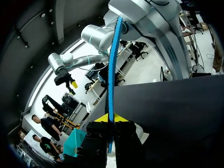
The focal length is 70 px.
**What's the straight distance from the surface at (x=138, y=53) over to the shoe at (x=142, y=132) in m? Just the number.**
3.43

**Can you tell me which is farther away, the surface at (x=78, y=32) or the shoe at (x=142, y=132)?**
surface at (x=78, y=32)

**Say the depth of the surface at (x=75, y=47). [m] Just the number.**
2.76

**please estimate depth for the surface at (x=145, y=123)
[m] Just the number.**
0.31

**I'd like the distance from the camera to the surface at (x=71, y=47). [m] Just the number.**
2.44

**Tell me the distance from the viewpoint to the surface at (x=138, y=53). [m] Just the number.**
3.03

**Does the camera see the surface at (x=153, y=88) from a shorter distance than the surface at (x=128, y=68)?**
yes

